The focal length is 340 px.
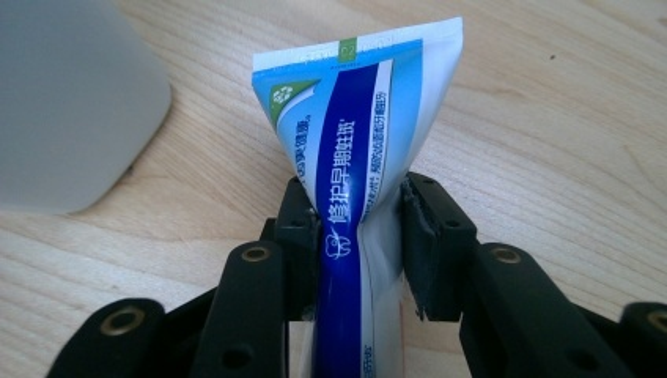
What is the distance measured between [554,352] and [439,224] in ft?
0.10

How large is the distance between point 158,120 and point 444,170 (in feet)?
0.36

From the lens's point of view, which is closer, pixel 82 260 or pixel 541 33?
pixel 82 260

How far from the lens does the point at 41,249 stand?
0.12 meters

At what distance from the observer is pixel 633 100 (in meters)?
0.14

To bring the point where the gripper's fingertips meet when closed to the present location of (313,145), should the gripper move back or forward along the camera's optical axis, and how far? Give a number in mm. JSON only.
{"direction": "back", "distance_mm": 33}

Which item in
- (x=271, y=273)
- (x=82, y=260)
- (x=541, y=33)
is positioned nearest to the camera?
(x=271, y=273)

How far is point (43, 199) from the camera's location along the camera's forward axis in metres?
0.10

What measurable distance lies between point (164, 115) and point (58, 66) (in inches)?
1.86

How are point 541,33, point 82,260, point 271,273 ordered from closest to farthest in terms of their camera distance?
point 271,273
point 82,260
point 541,33

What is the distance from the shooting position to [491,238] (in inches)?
5.06

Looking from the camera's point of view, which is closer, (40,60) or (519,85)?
(40,60)

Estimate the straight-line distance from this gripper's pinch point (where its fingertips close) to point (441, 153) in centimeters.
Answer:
4.5

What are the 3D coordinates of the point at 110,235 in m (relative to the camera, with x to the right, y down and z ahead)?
(-0.082, 0.017, 0.126)

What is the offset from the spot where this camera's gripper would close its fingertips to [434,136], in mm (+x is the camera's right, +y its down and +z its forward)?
(32, -27, 23)

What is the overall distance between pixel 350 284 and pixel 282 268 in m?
0.02

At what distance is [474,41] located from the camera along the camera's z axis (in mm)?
143

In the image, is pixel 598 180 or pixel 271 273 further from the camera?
pixel 598 180

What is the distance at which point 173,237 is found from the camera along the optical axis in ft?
0.41

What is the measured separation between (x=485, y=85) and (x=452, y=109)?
0.058 ft

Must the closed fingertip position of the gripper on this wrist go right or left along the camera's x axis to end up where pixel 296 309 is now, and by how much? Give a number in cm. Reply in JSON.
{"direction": "left", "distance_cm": 1.7}

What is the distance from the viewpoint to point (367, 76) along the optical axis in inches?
3.05

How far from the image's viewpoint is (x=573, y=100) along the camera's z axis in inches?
5.48

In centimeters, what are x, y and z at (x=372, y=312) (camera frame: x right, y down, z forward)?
(0.9, 2.9, 7.9)

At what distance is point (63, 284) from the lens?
4.82 inches

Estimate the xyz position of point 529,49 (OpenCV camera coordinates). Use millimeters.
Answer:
(83, -58, 143)
